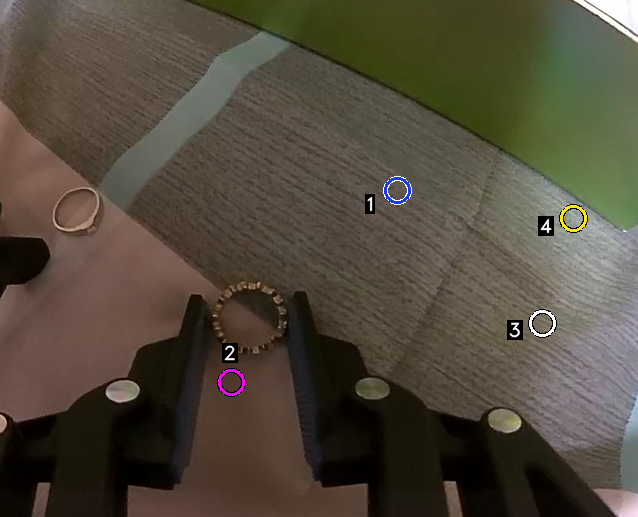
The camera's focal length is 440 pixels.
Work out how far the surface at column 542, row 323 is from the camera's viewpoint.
Estimated at 13.2 cm.

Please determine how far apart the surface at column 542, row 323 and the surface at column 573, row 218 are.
Close to 4.4 cm.

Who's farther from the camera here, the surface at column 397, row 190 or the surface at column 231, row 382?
Probably the surface at column 397, row 190.

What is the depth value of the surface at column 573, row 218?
Around 14.6 cm.

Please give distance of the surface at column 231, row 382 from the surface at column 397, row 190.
roughly 8.0 cm

